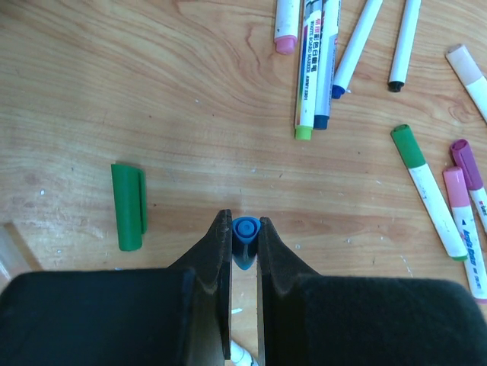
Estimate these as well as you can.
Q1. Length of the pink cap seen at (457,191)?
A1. Somewhere around 0.031m.

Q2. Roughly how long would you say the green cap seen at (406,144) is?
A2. 0.032m or so.

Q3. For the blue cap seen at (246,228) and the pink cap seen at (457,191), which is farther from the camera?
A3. Looks like the pink cap.

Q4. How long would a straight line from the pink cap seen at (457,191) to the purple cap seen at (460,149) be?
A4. I get 0.032m.

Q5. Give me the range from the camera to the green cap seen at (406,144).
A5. Maybe 0.202m.

